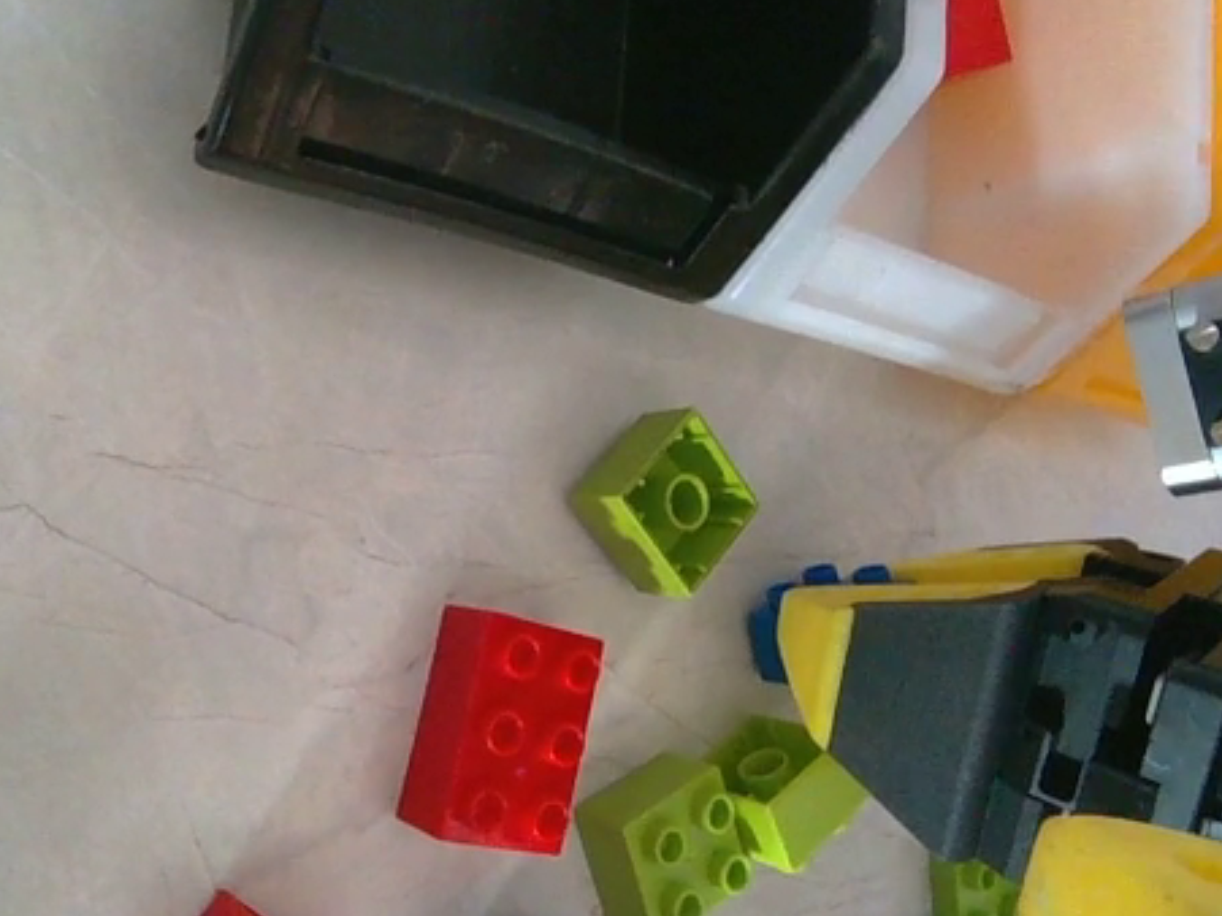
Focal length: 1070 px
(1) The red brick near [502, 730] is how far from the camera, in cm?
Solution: Depth: 22.2 cm.
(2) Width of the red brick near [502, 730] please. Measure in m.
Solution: Around 0.036 m across.
